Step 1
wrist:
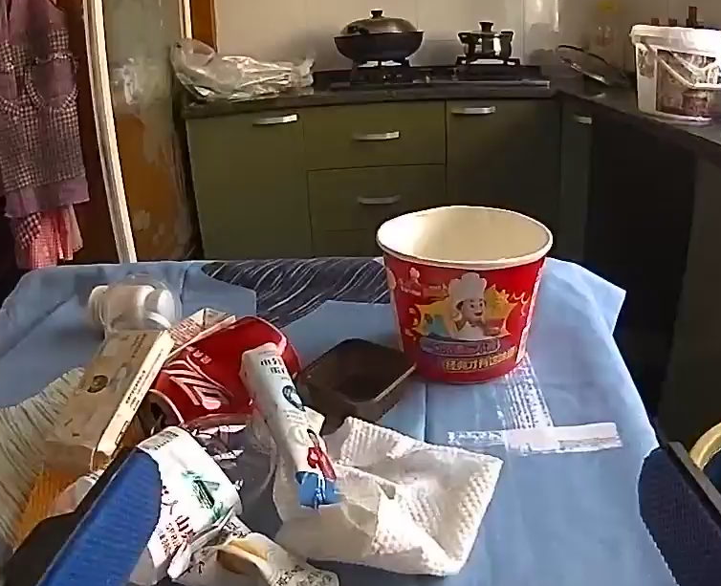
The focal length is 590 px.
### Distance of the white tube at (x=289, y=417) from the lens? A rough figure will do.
around 333 millimetres

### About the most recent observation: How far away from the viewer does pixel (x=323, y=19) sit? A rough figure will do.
around 2232 millimetres

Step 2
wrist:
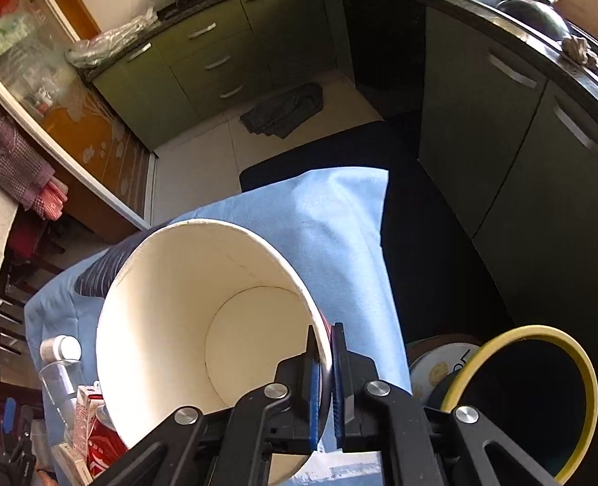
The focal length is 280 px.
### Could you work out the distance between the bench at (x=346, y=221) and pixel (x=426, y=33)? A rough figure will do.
around 695 millimetres

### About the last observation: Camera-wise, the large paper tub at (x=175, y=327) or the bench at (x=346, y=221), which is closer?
the large paper tub

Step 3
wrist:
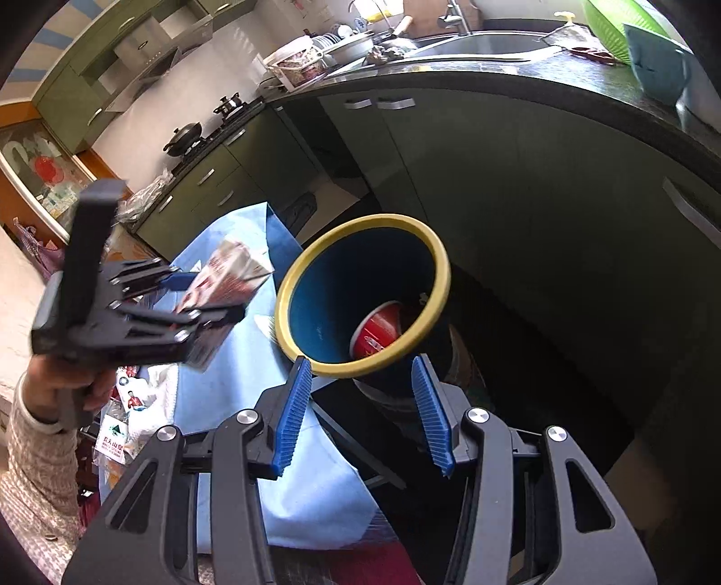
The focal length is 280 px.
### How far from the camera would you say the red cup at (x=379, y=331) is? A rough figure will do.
around 428 millimetres

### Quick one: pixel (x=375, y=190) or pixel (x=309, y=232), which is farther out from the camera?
pixel (x=309, y=232)

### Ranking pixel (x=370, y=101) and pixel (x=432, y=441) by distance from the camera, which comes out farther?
pixel (x=370, y=101)

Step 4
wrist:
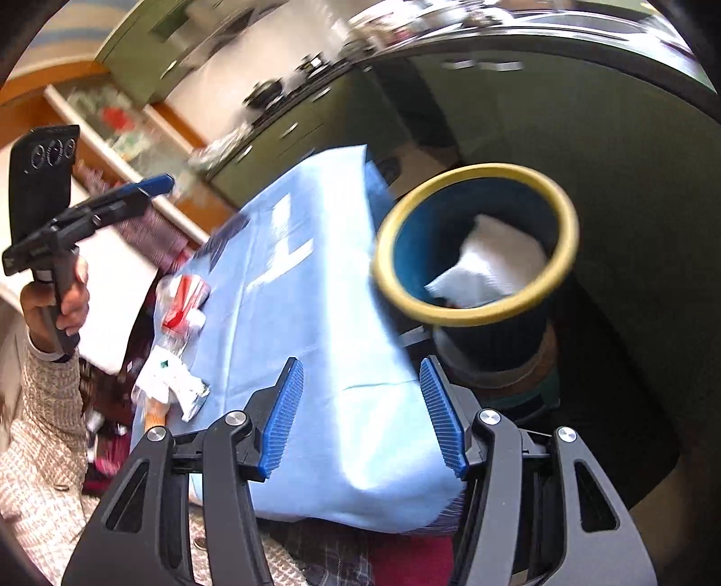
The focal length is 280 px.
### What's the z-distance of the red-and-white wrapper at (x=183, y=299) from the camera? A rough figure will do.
around 408 millimetres

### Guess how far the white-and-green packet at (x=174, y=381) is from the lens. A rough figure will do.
around 295 millimetres

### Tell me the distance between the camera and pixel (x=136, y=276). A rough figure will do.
around 1157 millimetres

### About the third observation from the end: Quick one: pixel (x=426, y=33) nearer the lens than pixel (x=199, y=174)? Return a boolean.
true

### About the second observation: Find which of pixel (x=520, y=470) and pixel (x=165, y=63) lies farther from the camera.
pixel (x=165, y=63)

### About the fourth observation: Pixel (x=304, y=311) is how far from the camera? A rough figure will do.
around 277 millimetres

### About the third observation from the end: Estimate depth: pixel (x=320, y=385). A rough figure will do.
around 86 millimetres

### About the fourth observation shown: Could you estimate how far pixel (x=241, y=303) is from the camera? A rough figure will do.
around 373 millimetres

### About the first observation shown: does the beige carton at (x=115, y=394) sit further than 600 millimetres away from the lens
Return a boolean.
false

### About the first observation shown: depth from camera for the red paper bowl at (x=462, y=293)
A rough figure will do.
around 409 millimetres

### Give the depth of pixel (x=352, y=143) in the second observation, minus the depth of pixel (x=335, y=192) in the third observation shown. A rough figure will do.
-524 millimetres

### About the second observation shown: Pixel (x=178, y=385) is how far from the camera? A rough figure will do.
around 155 millimetres

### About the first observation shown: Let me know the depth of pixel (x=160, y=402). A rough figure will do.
around 367 millimetres

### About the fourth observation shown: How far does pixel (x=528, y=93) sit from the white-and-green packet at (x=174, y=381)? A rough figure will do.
around 794 millimetres

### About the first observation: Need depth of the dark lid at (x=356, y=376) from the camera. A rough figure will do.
around 424 millimetres

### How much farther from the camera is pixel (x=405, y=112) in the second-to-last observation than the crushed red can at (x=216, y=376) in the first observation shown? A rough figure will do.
115 millimetres

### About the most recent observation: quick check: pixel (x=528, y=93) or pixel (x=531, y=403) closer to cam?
pixel (x=528, y=93)

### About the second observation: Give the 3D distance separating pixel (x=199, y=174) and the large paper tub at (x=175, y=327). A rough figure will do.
around 1485 millimetres

